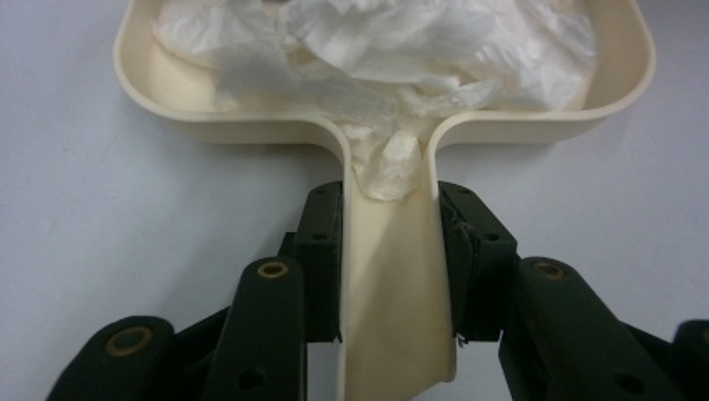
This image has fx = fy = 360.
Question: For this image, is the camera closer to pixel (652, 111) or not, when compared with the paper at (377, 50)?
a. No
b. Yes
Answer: a.

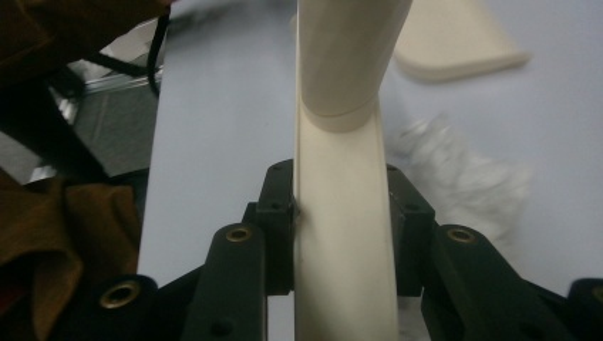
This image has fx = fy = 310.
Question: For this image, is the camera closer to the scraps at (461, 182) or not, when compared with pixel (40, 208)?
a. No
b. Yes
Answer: b.

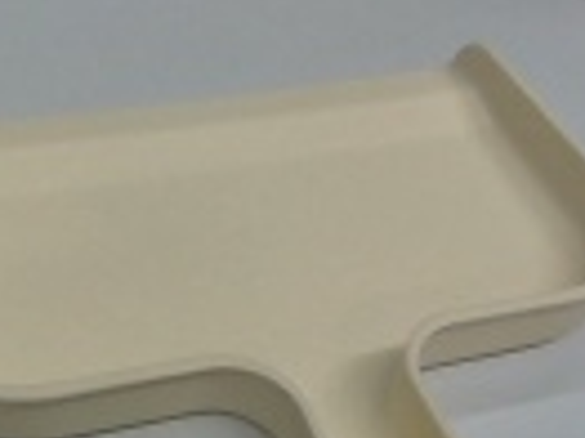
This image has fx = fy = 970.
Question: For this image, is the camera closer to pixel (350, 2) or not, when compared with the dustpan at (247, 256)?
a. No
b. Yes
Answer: a.

